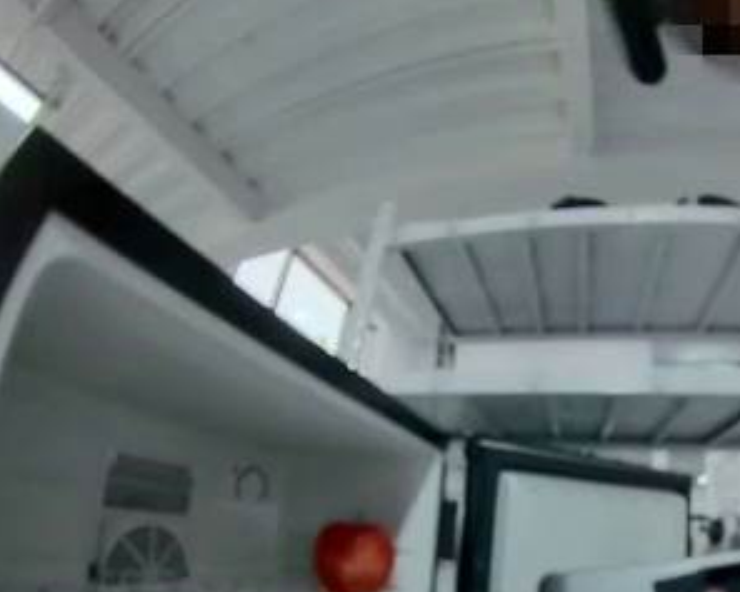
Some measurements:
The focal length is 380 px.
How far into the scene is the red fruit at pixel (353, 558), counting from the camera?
around 27.2 centimetres
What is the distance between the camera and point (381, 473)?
around 37.6 centimetres
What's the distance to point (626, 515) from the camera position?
around 34.7 centimetres
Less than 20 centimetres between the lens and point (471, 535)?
no
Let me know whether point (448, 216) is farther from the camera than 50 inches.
yes
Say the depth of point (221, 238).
around 263.2 centimetres
